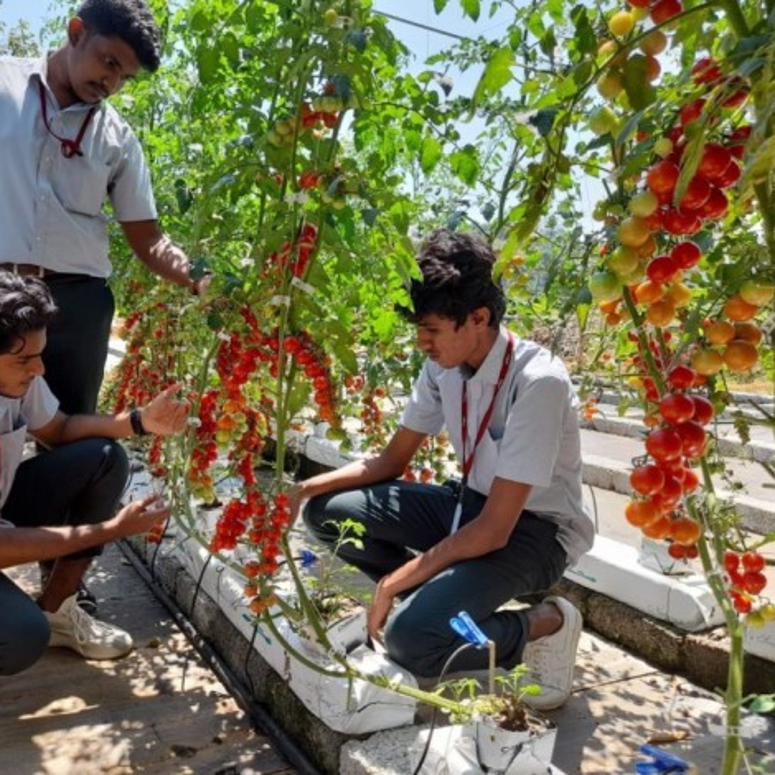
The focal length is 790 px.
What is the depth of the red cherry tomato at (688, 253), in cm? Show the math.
Edges: (670, 255), (701, 255)
True size ≈ 3.4 cm
Size in pixels = 701 - 670 = 31 px
Depth = focal length × true size / size in pixels = 790 × 3.4 / 31 = 86.6 cm
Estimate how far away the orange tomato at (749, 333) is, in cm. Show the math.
Edges: (733, 336), (761, 336)
True size ≈ 3.1 cm
Size in pixels = 761 - 733 = 28 px
Depth = focal length × true size / size in pixels = 790 × 3.1 / 28 = 87.5 cm
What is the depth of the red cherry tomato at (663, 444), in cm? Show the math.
Edges: (645, 444), (682, 444)
True size ≈ 4.0 cm
Size in pixels = 682 - 645 = 37 px
Depth = focal length × true size / size in pixels = 790 × 4.0 / 37 = 85.4 cm
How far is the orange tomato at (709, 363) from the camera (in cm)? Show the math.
Edges: (691, 362), (723, 362)
True size ≈ 3.3 cm
Size in pixels = 723 - 691 = 32 px
Depth = focal length × true size / size in pixels = 790 × 3.3 / 32 = 81.5 cm
